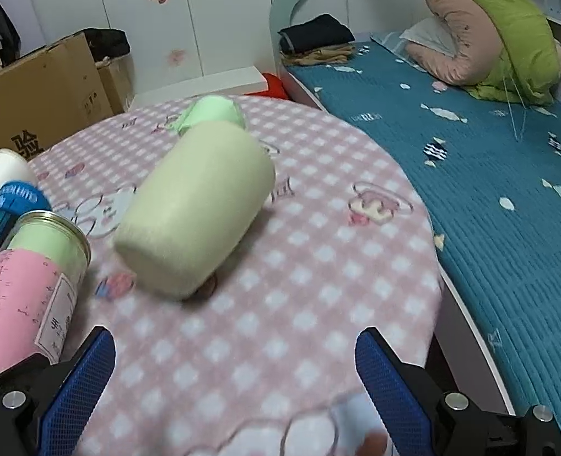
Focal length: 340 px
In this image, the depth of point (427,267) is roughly 21.7 cm.
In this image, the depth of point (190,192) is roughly 19.0 cm.
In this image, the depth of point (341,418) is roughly 15.1 cm.
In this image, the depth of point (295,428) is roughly 15.0 cm.
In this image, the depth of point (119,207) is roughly 29.9 cm.
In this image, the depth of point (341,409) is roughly 15.5 cm.
